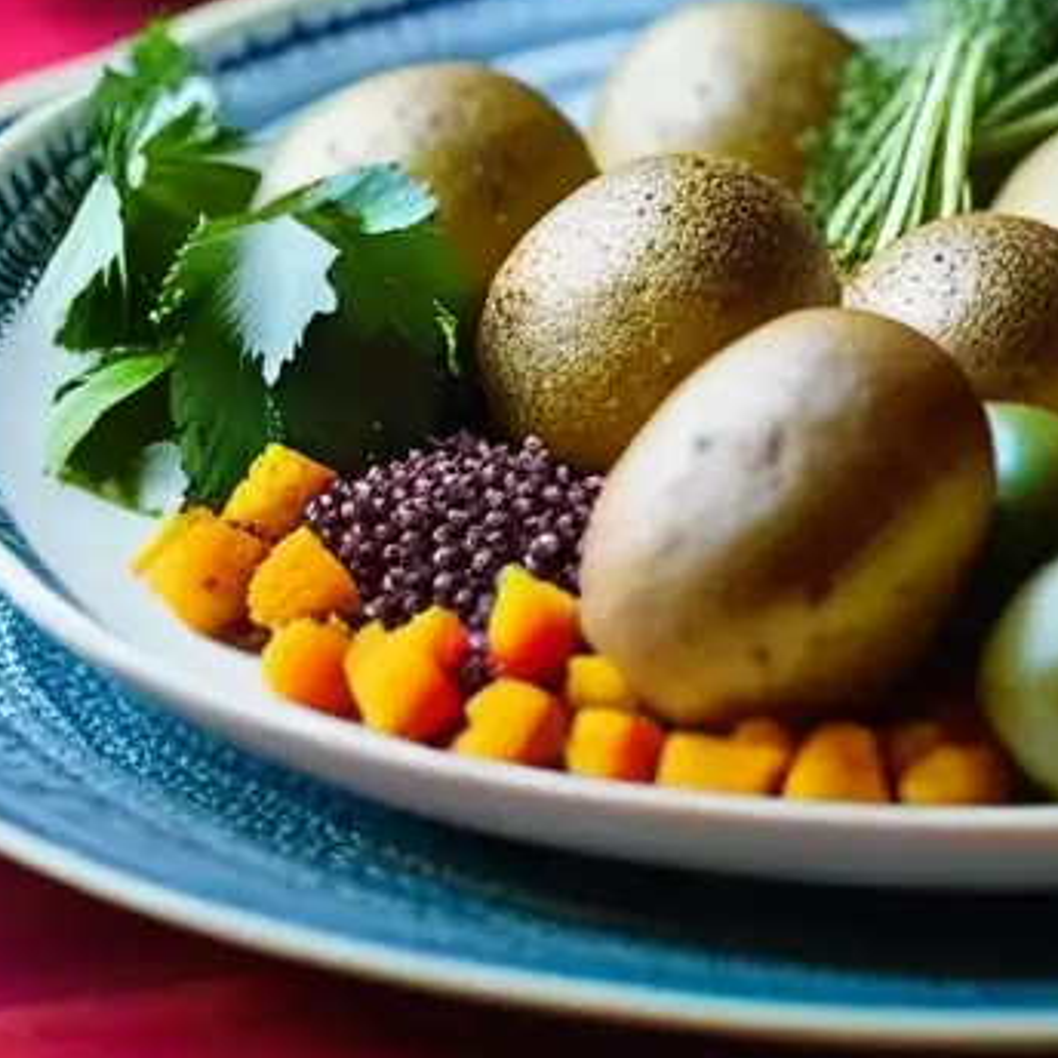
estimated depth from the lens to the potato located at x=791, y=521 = 638 millimetres
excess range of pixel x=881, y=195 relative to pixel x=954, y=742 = 141 millimetres
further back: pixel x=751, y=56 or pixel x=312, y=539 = pixel x=751, y=56
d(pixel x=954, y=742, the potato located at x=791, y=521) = 32 millimetres
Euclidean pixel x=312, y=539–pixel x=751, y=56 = 144 millimetres
